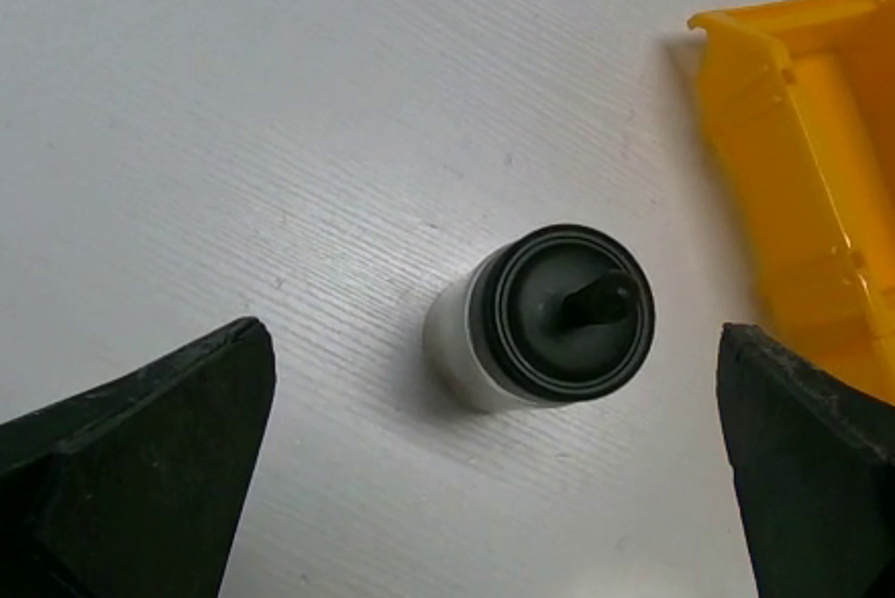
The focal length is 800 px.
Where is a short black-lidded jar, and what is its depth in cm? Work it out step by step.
Location: (547, 325)
Opposite edges: (503, 250), (578, 401)
Apparent span = √((578 - 503)² + (401 - 250)²) = 169 px
True span ≈ 5.6 cm
Distance = focal length × true span / apparent span = 800 × 5.6 / 169 = 26.5 cm
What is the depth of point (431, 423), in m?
0.36
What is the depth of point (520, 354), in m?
0.26
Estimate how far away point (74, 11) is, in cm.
34.8
